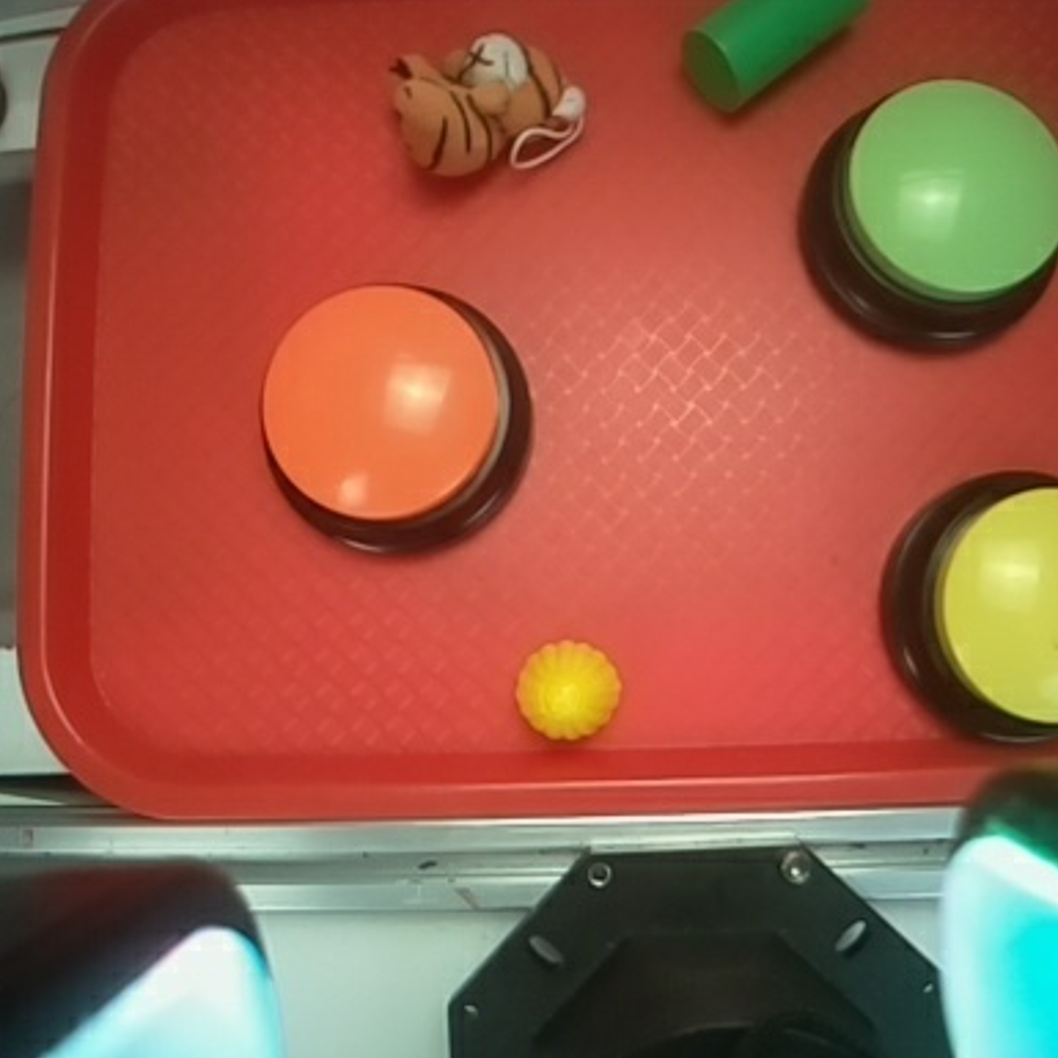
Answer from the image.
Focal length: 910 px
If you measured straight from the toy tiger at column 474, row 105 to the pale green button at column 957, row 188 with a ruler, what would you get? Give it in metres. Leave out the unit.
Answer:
0.155
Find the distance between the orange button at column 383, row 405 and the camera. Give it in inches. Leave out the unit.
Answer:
10.8
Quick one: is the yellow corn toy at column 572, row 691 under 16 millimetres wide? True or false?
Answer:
false
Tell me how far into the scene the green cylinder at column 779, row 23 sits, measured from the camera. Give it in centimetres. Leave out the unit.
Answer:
28.7
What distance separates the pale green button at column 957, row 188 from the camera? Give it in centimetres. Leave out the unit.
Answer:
27.4
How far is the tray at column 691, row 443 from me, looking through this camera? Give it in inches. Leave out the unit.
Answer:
11.9
